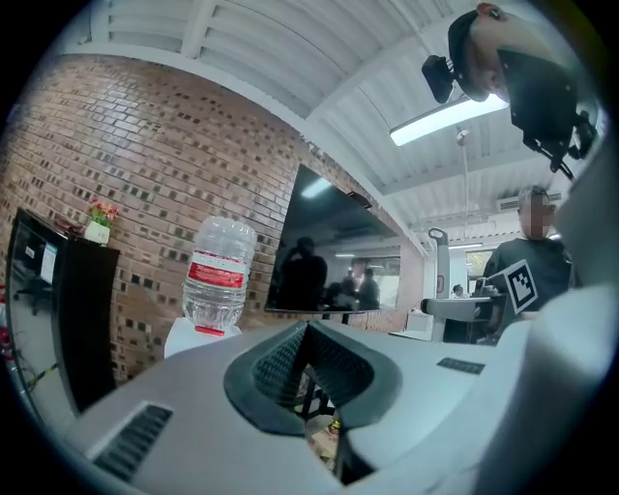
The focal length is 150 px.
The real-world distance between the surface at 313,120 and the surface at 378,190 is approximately 5 ft.
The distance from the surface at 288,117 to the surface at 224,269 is 5 ft.
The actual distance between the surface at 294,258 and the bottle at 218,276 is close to 1 ft.
